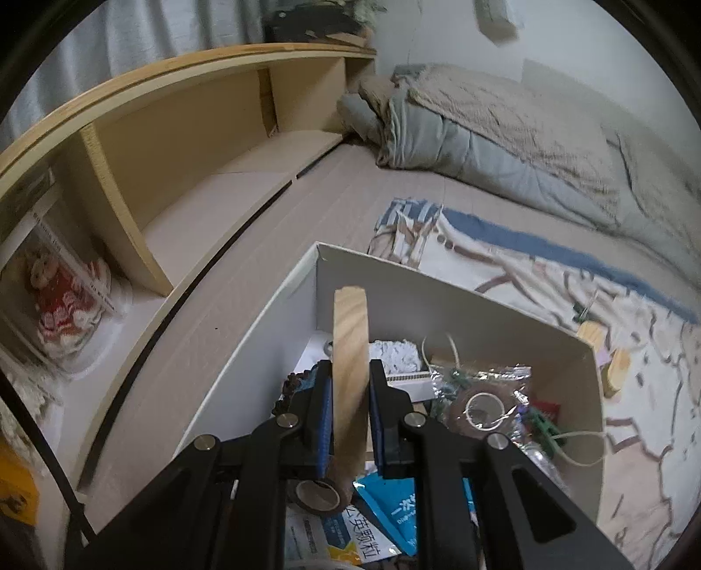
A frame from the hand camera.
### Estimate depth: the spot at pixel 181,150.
456 mm or so.

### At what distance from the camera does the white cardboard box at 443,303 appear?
201 mm.

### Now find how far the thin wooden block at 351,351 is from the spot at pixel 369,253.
Somewhere around 289 mm.

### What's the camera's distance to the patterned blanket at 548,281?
335 mm, roughly.

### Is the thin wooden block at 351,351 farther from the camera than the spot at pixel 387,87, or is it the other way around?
The spot at pixel 387,87 is deeper.

